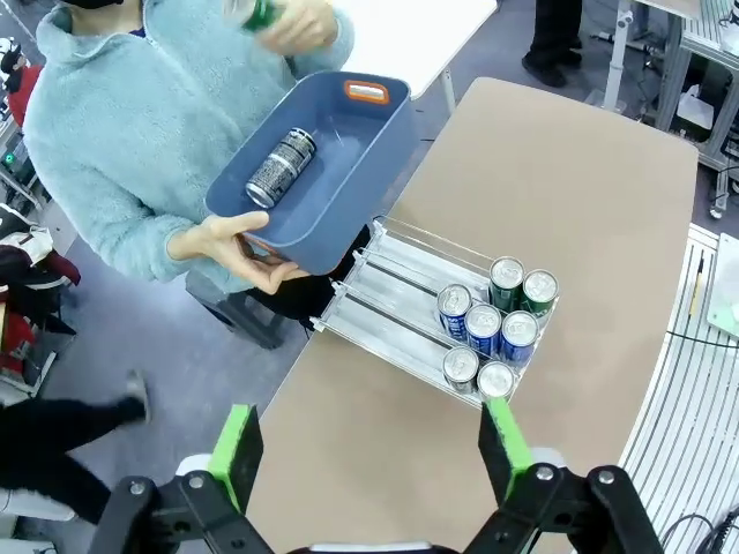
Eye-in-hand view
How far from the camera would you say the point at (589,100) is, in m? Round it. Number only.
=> 1.86
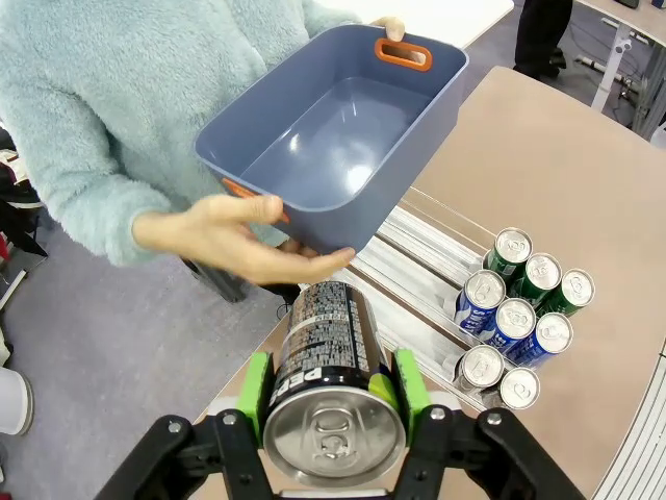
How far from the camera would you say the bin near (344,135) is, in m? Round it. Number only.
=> 0.47
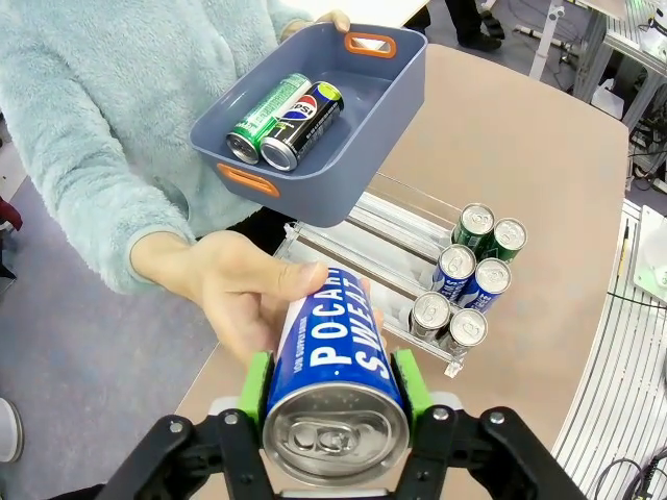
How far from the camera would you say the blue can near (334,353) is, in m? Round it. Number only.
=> 0.12
